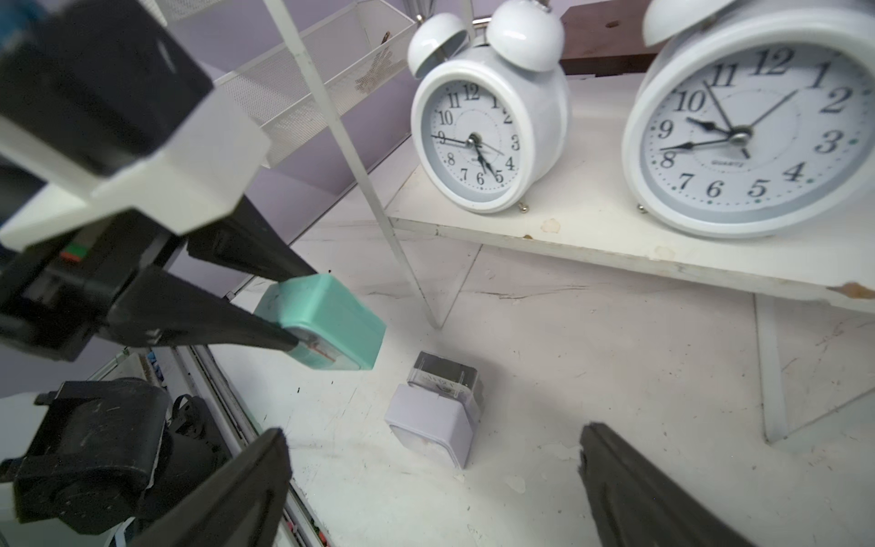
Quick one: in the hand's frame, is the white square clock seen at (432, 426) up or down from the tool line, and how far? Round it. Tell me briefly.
It's 5 inches down.
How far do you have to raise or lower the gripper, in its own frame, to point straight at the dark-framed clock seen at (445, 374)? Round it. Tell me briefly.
It's 4 inches down in the gripper's frame.
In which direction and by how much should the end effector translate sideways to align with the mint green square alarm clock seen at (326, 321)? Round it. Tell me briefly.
Approximately 2 inches left.
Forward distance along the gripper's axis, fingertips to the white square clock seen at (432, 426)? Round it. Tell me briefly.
The white square clock seen at (432, 426): 4 inches.
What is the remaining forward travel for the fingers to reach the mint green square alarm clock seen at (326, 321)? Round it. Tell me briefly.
3 inches forward.
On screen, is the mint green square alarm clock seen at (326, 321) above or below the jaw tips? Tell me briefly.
In the 2D image, the mint green square alarm clock seen at (326, 321) is above the jaw tips.
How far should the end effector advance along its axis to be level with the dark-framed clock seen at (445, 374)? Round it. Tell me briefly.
5 inches.
